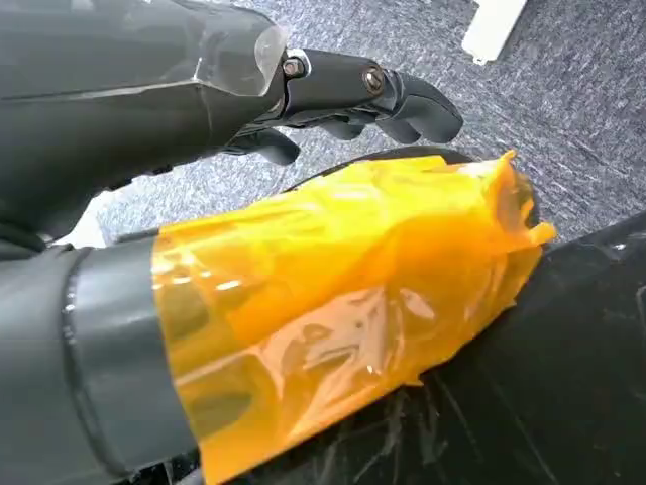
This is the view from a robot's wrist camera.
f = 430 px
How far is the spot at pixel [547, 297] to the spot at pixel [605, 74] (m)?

approx 0.503 m

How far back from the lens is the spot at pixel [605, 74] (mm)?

The depth is 455 mm.

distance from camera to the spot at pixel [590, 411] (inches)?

About 2.4 in from the camera.

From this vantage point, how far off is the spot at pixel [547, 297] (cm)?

Looks like 7.7 cm.

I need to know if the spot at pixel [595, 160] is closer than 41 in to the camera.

yes

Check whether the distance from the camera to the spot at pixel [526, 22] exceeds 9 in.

yes

